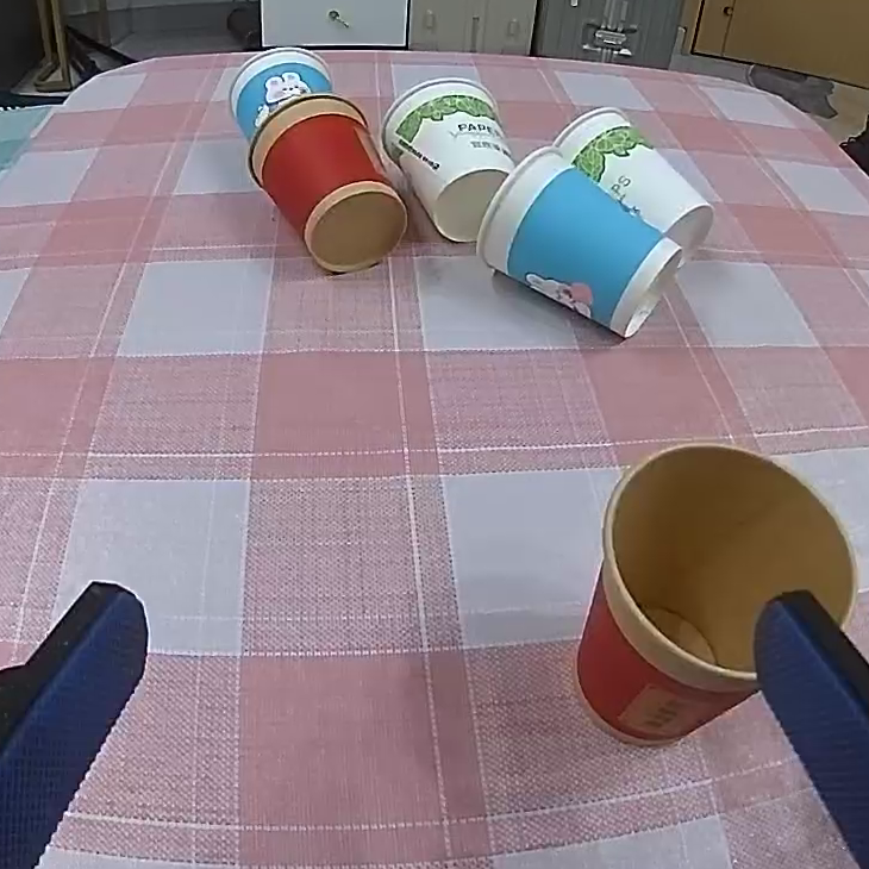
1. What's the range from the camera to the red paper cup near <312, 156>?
Close to 36.3 centimeters.
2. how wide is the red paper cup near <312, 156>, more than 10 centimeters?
no
